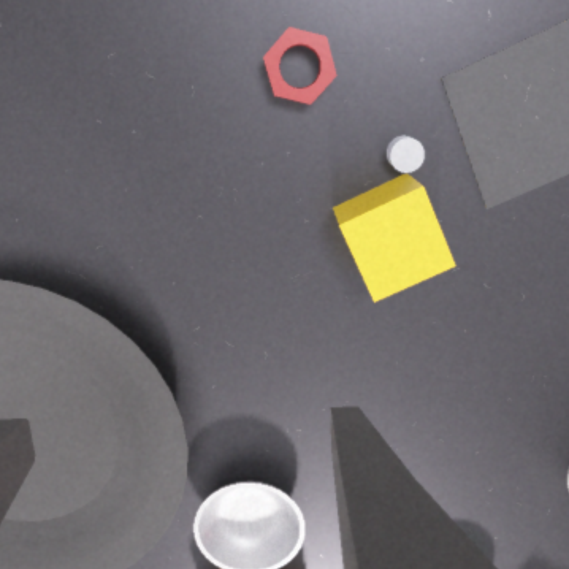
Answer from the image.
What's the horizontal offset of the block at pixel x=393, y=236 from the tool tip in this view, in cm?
8.4 centimeters to the right

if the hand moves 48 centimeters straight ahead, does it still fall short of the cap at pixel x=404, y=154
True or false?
False

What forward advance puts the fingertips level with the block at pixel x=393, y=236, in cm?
25.6 centimeters

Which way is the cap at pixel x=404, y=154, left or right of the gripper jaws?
Right

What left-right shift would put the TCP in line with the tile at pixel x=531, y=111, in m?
0.175 meters to the right

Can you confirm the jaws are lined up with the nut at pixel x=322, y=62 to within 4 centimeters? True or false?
False

